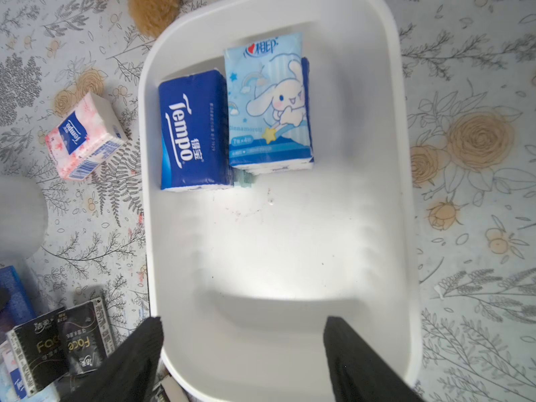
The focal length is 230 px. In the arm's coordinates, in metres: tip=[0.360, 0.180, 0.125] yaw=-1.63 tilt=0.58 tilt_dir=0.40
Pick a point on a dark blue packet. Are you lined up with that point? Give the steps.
Dark blue packet: pixel (193, 133)
Going straight down, the gripper lands at: (277, 269)
Gap right in the image ~ -0.048 m
Gap up in the image ~ 0.094 m
Image right, in the arm's axes = (cos(yaw), sin(yaw)) = (cos(-1.63), sin(-1.63)) = (-0.059, -0.998)
Image up, in the arm's axes = (-sin(yaw), cos(yaw)) = (0.998, -0.059)
Move = gap right * image right + gap up * image up = -0.048 * (-0.059, -0.998) + 0.094 * (0.998, -0.059) = (0.097, 0.042) m
Target = tip + move = (0.360, 0.180) + (0.097, 0.042) = (0.457, 0.222) m
Distance to move = sqrt(0.097**2 + 0.042**2) = 0.106 m
Lined up (within 0.02 m)? 0.106 >= 0.02, so no
